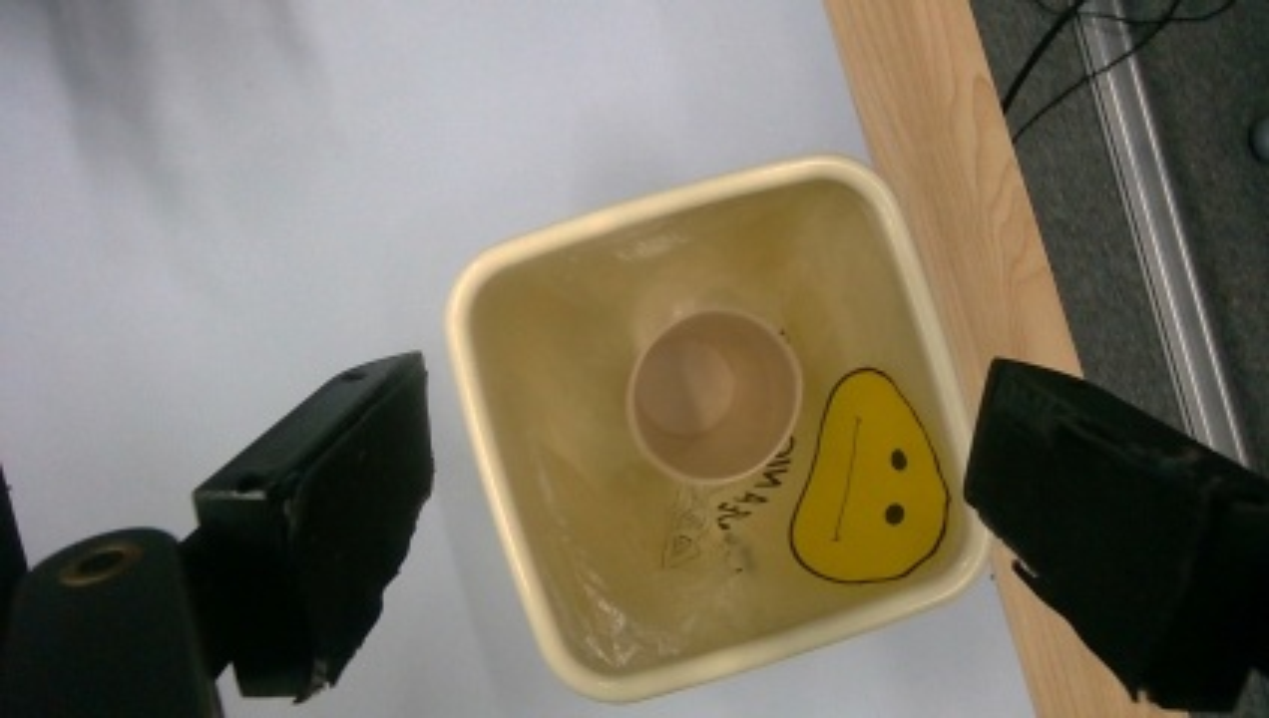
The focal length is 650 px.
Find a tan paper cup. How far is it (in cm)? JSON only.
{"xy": [716, 381], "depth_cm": 35.3}
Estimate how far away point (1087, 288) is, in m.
1.138
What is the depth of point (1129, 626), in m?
0.068
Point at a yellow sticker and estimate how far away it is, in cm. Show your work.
Location: (869, 516)
Edge pixels: (850, 582), (906, 399)
Size in pixels = √((906 - 850)² + (582 - 399)²) = 191 px
True size ≈ 7.1 cm
Depth = focal length × true size / size in pixels = 650 × 7.1 / 191 = 24.2 cm
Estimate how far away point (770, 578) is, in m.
0.247
